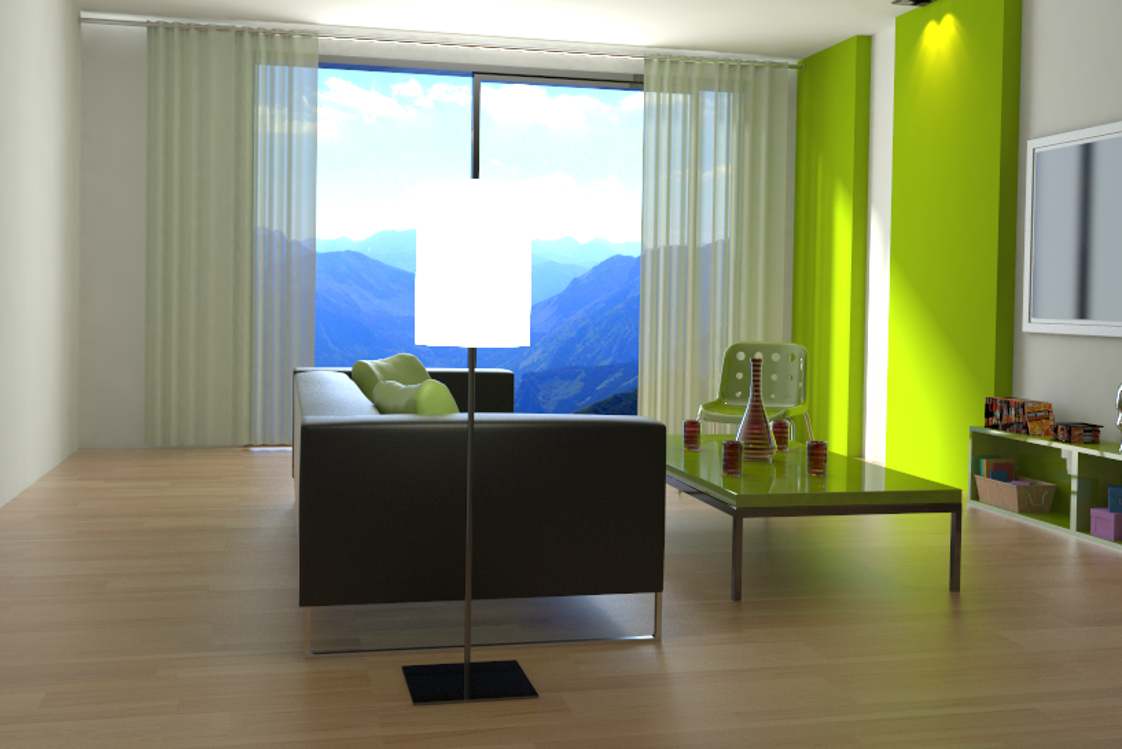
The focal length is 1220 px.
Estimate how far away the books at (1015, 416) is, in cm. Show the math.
Edge pixels: (984, 411), (1053, 420)
Real size ≈ 32.8 cm
Size in the image = √((1053 − 984)² + (420 − 411)²) = 70 px
Distance from the camera = focal length × real size ÷ size in the image = 1220 × 32.8 ÷ 70 = 571.7 cm
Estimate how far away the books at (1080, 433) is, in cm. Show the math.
Edge pixels: (1054, 430), (1100, 435)
Real size ≈ 20.3 cm
Size in the image = √((1100 − 1054)² + (435 − 430)²) = 46 px
Distance from the camera = focal length × real size ÷ size in the image = 1220 × 20.3 ÷ 46 = 538.4 cm
